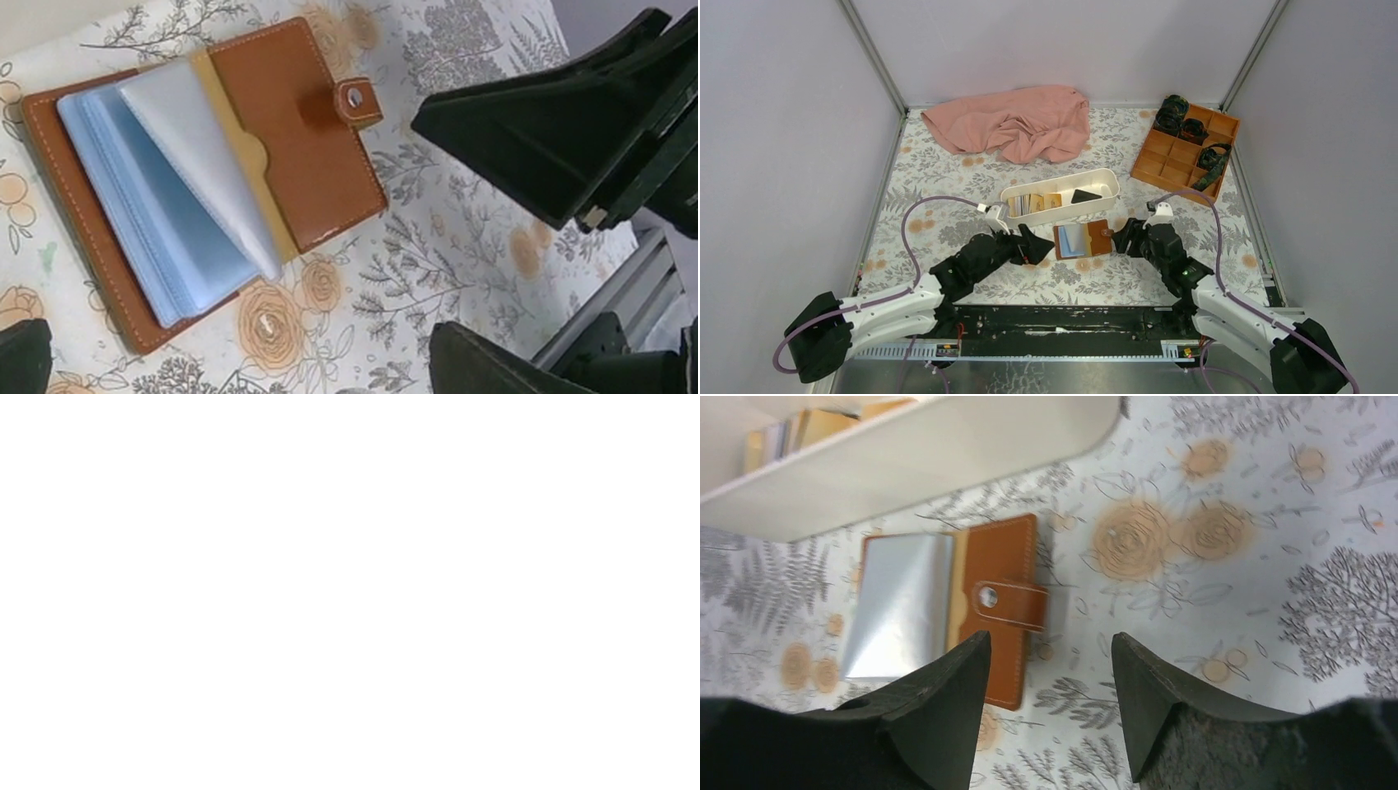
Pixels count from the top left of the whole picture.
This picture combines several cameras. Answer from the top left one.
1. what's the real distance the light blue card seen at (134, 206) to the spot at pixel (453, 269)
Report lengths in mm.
232 mm.
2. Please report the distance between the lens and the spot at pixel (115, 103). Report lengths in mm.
252 mm.
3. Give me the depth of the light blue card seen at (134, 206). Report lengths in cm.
24.5 cm.
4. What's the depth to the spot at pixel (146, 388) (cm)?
23.7 cm.
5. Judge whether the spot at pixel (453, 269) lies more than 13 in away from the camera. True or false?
True.
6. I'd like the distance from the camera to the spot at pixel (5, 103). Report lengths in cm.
22.6 cm.
